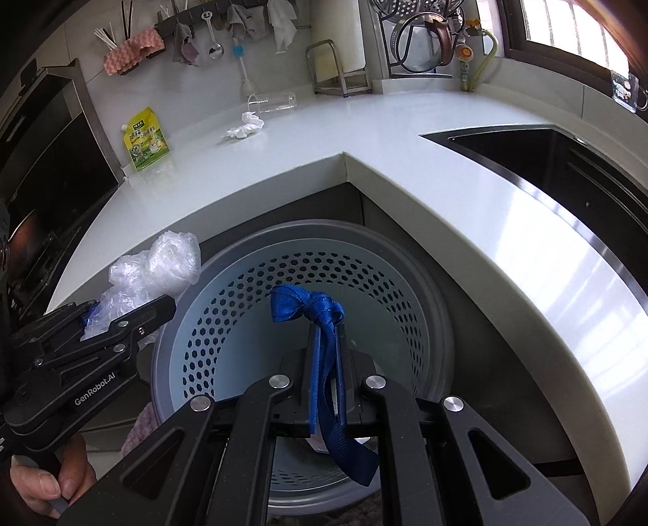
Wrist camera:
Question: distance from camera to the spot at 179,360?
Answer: It's 21.1 centimeters away.

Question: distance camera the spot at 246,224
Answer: Somewhere near 25.3 centimeters.

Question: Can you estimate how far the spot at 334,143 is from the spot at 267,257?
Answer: Around 15.2 centimeters, point to point.

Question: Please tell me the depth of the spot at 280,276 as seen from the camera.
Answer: That's 30.5 centimeters.

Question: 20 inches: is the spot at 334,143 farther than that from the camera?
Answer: No.

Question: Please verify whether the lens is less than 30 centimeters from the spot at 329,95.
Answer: No.

